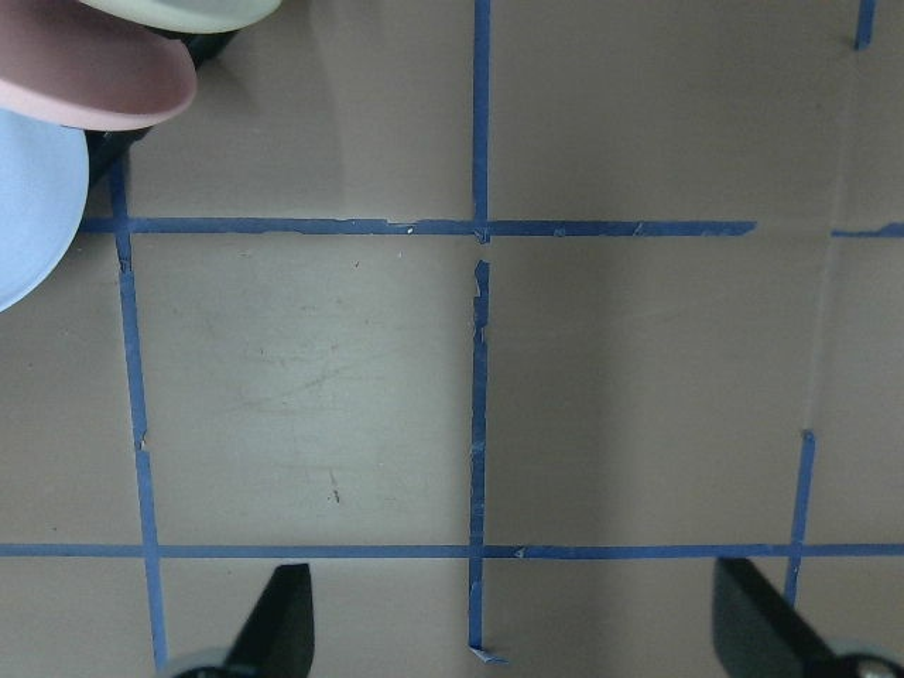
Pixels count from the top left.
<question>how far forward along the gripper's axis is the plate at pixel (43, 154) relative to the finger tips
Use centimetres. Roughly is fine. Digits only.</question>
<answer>26</answer>
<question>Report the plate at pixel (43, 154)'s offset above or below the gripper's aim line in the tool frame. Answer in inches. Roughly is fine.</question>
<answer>up: 6</answer>
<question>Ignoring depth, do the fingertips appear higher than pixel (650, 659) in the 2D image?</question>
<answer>yes</answer>
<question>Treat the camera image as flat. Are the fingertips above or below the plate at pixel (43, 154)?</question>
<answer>below</answer>
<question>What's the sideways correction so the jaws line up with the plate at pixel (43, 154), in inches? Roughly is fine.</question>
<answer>left: 11</answer>
